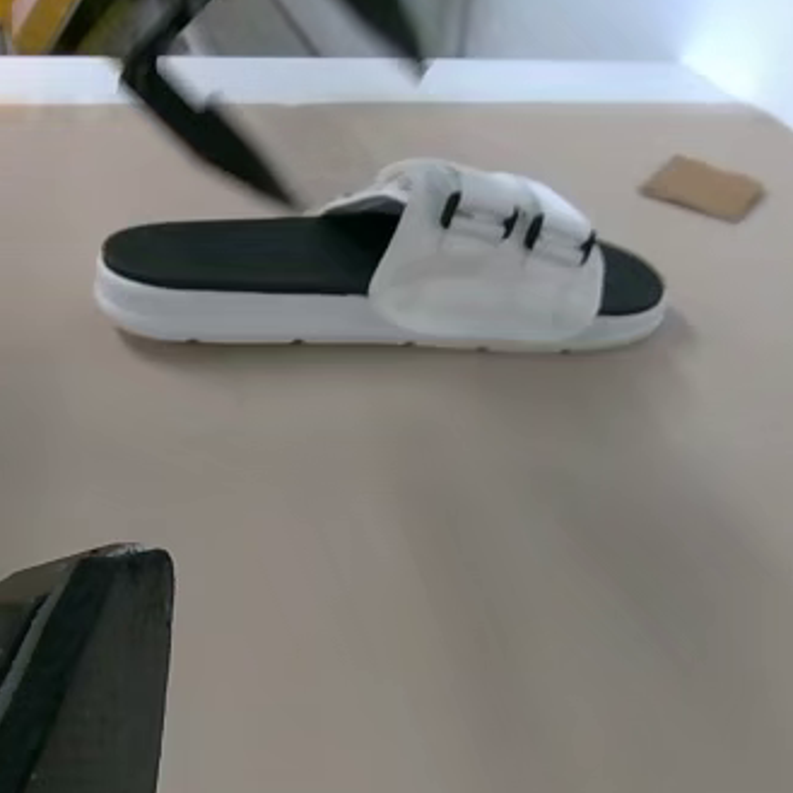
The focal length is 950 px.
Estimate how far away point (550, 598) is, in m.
0.299
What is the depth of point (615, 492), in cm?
34.5
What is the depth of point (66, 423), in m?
0.346
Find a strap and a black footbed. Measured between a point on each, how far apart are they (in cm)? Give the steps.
Strap: pixel (490, 256), depth ≈ 38.5 cm
Black footbed: pixel (174, 263), depth ≈ 38.4 cm
Gap in the image plane ≈ 12.9 cm
Depth gap = 38.5 - 38.4 = 0.1 cm
Total distance = √(gap in the image plane² + depth gap²) = √(12.9² + 0.1²) = 12.9 cm
